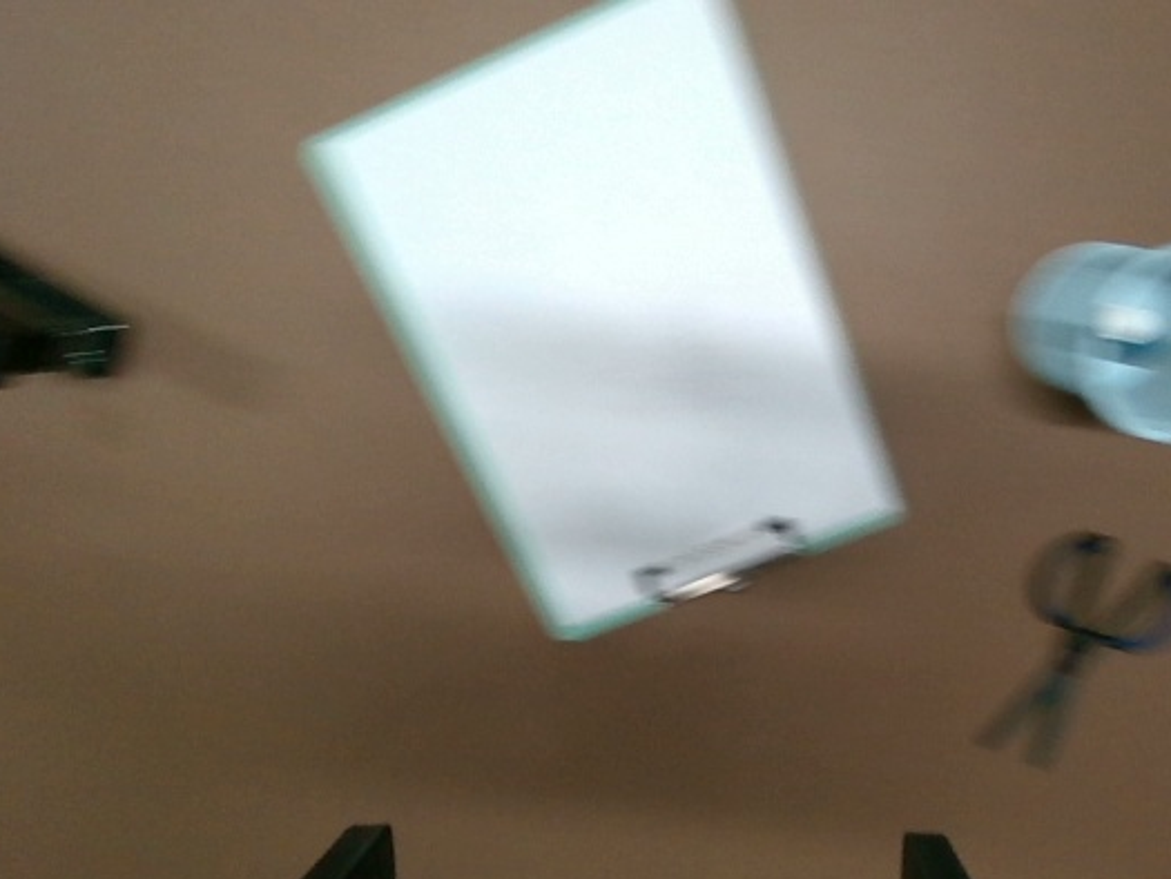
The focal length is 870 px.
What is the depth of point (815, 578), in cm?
53.2
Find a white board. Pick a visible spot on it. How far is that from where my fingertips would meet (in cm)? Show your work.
Where the fingertips would meet: pixel (655, 853), depth ≈ 16.4 cm
White board: pixel (569, 221), depth ≈ 46.0 cm
Forward = object depth - fingertip depth = 46.0 - 16.4 = 29.6 cm
Right of the fingertips ≈ -6.5 cm
Down from the fingertips ≈ -22.9 cm
Distance = √(forward² + right² + down²) = √(29.6² + (-6.5)² + (-22.9)²) = 38.0 cm
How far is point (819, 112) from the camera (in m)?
0.446
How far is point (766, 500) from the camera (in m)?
0.512
